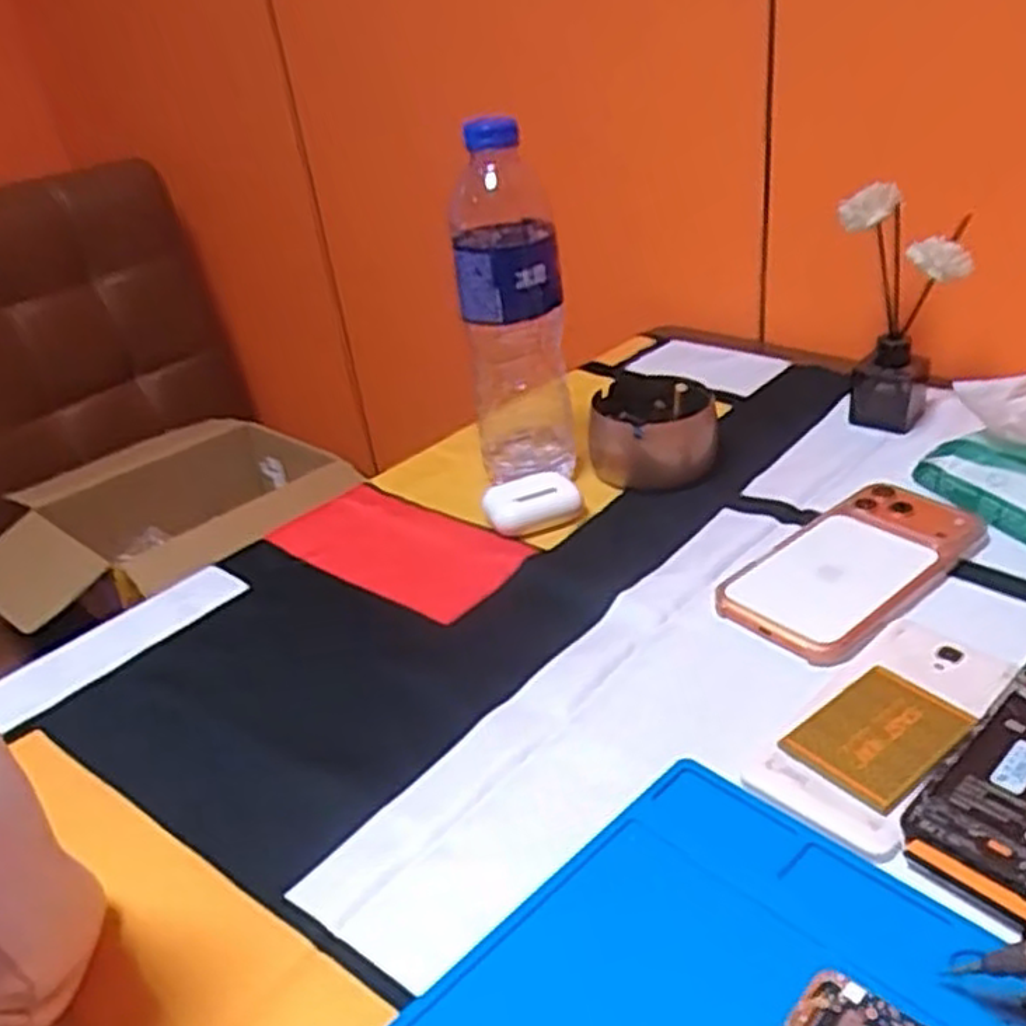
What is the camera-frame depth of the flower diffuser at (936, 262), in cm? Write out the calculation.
Edge pixels: (895, 185), (895, 434)
Real size across the line of sight ≈ 17.8 cm
Apparent size = 434 - 185 = 249 px
Focal length ≈ 930 px
Depth = focal length · real size / apparent size = 930 · 17.8 / 249 = 66.5 cm
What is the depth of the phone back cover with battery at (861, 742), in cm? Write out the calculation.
Edge pixels: (944, 639), (819, 829)
Real size across the line of sight ≈ 10.4 cm
Apparent size = √((944 - 819)² + (829 - 639)²) = 227 px
Depth = focal length · real size / apparent size = 930 · 10.4 / 227 = 42.6 cm
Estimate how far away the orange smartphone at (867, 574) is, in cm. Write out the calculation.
Edge pixels: (715, 607), (985, 530)
Real size across the line of sight ≈ 15.9 cm
Apparent size = √((985 - 715)² + (607 - 530)²) = 281 px
Depth = focal length · real size / apparent size = 930 · 15.9 / 281 = 52.6 cm
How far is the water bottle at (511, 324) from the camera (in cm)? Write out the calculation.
Edge pixels: (488, 115), (532, 475)
Real size across the line of sight ≈ 23.2 cm
Apparent size = √((532 - 488)² + (475 - 115)²) = 363 px
Depth = focal length · real size / apparent size = 930 · 23.2 / 363 = 59.4 cm
